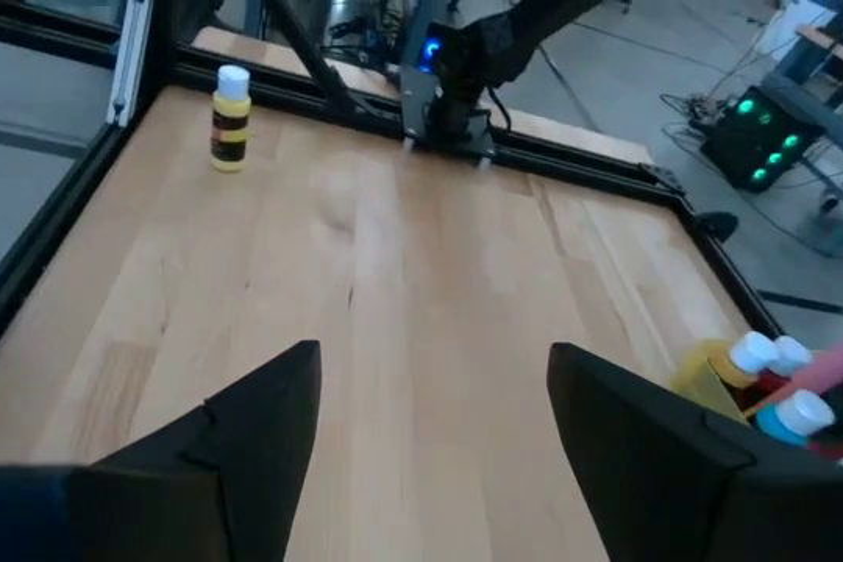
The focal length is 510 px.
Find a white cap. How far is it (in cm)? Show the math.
Location: (806, 414)
Opposite edges: (786, 426), (823, 401)
Apparent size = √((823 − 786)² + (426 − 401)²) = 45 px
Physical size ≈ 3.2 cm
Depth = focal length × physical size / apparent size = 510 × 3.2 / 45 = 36.3 cm
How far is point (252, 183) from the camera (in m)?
0.516
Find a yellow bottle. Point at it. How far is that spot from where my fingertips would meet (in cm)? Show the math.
Where the fingertips would meet: at (442, 363), depth ≈ 10.9 cm
Yellow bottle: at (230, 116), depth ≈ 47.4 cm
Ahead = object depth − fingertip depth = 47.4 − 10.9 = 36.5 cm
Right of the fingertips ≈ -16.3 cm
Down from the fingertips ≈ -16.9 cm
Distance = √(ahead² + right² + down²) = √(36.5² + (-16.3)² + (-16.9)²) = 43.4 cm
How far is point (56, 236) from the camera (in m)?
0.401
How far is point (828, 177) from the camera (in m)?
3.232
